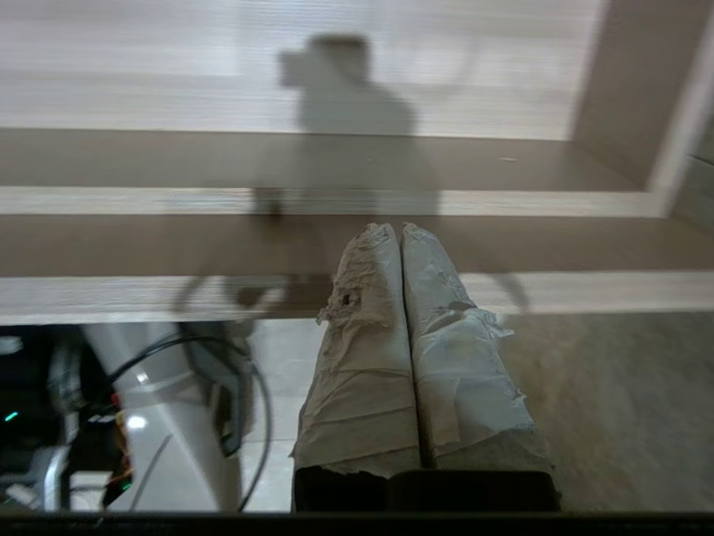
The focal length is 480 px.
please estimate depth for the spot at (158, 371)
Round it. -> About 52 centimetres.
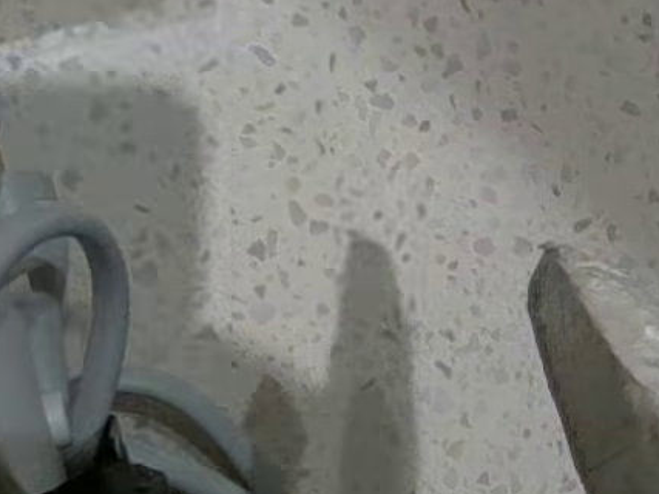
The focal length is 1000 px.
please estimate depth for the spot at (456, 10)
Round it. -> About 21 centimetres.
